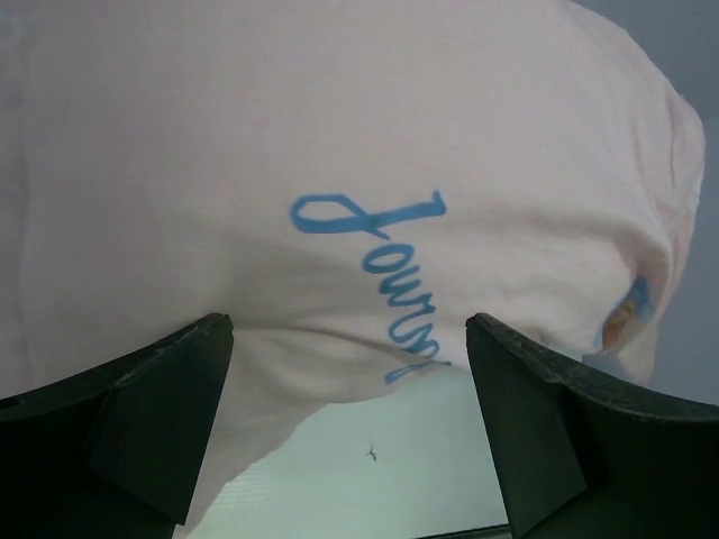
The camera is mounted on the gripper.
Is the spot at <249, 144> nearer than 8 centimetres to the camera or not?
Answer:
no
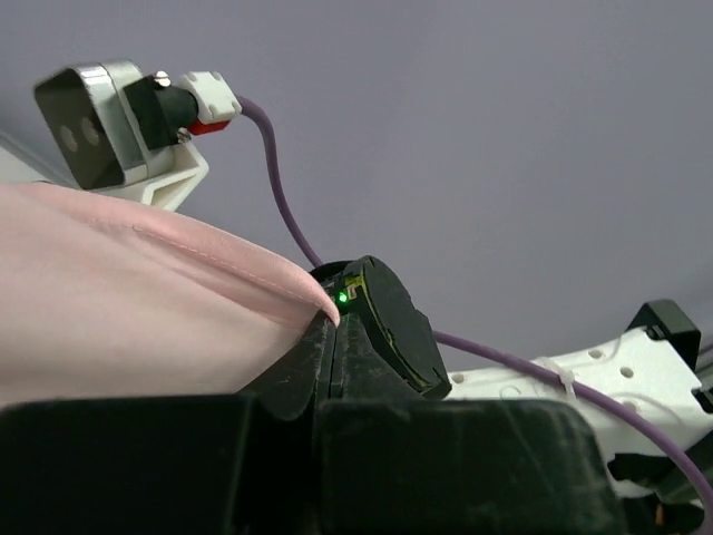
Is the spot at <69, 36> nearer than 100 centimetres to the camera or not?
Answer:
yes
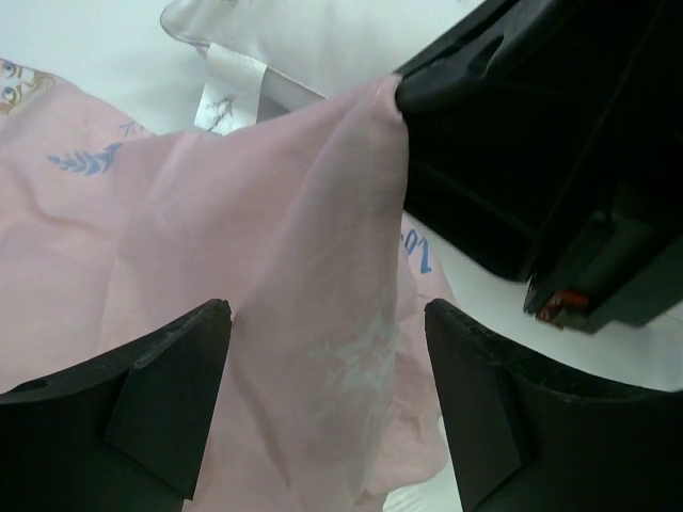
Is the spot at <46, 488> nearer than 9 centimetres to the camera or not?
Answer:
yes
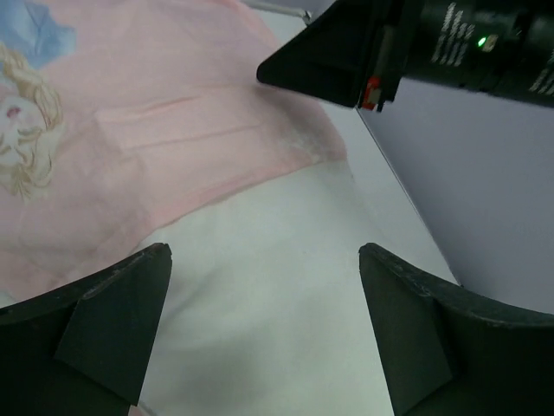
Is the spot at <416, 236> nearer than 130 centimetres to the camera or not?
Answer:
yes
